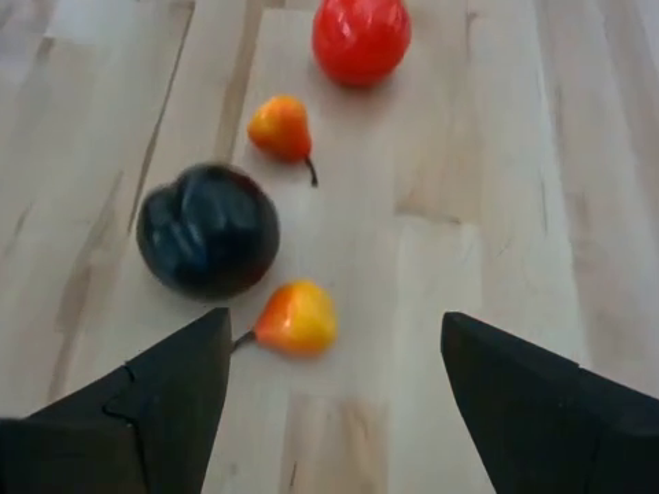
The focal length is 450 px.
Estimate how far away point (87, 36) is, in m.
0.272
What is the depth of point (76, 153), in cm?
23.7
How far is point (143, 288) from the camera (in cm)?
20.7
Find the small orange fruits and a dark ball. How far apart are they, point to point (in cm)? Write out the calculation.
Small orange fruits: pixel (294, 319), depth ≈ 17.5 cm
Dark ball: pixel (209, 229), depth ≈ 16.5 cm
Difference across the image ≈ 4.7 cm
Depth difference = 17.5 − 16.5 = 1.0 cm
Distance = √(difference across the image² + depth difference²) = √(4.7² + 1.0²) = 4.8 cm
